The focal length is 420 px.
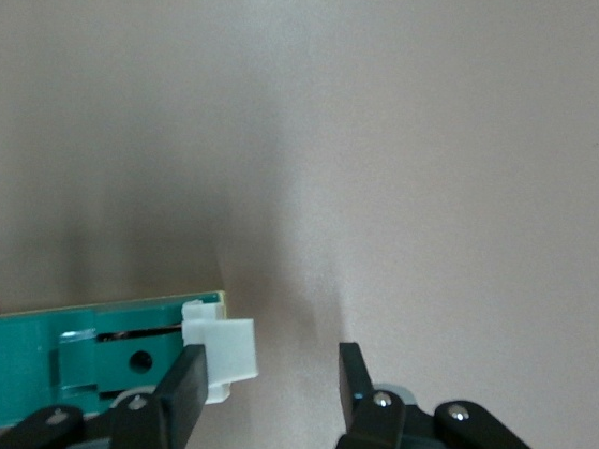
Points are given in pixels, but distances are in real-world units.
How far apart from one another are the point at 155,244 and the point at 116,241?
0.019 m

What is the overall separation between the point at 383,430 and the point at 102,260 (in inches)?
6.27

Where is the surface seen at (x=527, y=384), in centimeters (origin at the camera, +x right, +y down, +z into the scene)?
(12.1, 8.4, 21.9)

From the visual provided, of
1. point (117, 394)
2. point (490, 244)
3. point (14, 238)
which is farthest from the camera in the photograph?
point (490, 244)

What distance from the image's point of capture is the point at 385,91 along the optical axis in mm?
229

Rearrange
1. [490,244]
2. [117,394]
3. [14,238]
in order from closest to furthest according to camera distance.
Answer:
1. [117,394]
2. [14,238]
3. [490,244]

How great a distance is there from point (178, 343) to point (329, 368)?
0.083 meters

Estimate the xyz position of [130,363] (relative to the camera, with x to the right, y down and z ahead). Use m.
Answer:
(-0.064, 0.053, 0.157)

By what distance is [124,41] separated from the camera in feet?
0.711

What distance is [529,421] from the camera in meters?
0.217

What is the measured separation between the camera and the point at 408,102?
0.229 meters

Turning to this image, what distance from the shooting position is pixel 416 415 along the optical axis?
120 millimetres

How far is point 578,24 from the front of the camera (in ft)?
0.810

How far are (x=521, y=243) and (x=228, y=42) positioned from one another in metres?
0.194

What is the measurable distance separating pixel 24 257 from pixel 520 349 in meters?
0.257

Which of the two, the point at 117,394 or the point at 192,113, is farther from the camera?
the point at 192,113

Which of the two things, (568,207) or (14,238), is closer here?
(14,238)

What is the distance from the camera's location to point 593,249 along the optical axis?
231 millimetres

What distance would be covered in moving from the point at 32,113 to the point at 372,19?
18.8 cm

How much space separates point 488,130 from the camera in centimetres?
23.3

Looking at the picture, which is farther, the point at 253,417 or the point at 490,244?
the point at 490,244

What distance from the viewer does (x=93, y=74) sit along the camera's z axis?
0.699 ft

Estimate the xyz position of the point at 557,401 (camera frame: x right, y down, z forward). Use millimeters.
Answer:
(137, 94, 219)
